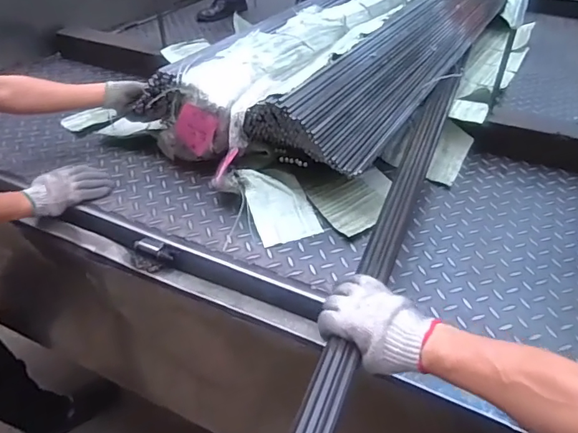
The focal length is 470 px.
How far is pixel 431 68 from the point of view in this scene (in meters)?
1.222

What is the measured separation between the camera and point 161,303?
93.3cm

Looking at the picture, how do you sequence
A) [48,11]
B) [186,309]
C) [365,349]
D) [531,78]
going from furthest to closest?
[48,11] → [531,78] → [186,309] → [365,349]

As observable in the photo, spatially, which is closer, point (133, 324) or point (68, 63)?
point (133, 324)

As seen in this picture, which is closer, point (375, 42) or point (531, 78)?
point (375, 42)

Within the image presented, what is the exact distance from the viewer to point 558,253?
2.929 feet

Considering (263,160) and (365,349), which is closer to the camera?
(365,349)

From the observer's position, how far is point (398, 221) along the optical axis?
0.767 m

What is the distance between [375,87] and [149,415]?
1160 mm

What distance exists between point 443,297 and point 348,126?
15.99 inches

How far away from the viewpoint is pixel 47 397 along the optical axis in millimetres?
1480

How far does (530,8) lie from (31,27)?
1.994 metres

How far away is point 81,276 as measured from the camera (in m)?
1.031

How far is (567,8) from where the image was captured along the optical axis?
6.232 feet

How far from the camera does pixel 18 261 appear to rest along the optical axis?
114.8 centimetres

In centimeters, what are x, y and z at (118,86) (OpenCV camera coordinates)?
(-38.7, -30.0, 110.2)

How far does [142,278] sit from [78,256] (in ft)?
0.539

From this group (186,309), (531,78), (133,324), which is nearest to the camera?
(186,309)

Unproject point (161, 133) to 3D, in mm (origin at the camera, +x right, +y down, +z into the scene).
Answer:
(-286, -191, 1092)

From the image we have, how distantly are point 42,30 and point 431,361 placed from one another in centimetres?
163.9

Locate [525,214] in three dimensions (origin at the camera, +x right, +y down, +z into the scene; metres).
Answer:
(0.509, -0.007, 0.986)

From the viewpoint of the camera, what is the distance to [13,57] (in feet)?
4.997

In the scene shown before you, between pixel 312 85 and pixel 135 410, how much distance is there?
1.124 meters
